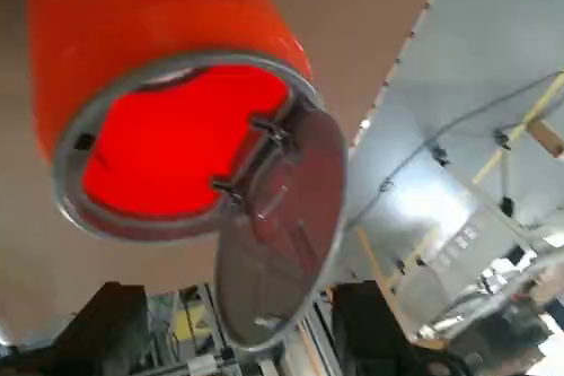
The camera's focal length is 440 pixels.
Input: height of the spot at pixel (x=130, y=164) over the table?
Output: around 13.9 centimetres
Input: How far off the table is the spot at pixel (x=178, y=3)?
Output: around 16.5 centimetres
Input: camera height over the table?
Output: around 37.4 centimetres
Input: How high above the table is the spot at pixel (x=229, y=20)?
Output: around 17.7 centimetres
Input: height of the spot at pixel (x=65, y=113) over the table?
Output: around 19.3 centimetres
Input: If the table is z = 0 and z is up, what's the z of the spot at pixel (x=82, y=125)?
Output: around 20.2 centimetres
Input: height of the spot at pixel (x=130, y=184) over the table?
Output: around 16.2 centimetres
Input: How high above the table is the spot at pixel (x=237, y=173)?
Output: around 18.7 centimetres
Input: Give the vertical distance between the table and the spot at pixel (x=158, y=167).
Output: around 14.2 centimetres
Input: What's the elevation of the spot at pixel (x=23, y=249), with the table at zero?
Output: around 0.0 centimetres
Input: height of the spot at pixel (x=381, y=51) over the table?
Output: around 0.0 centimetres
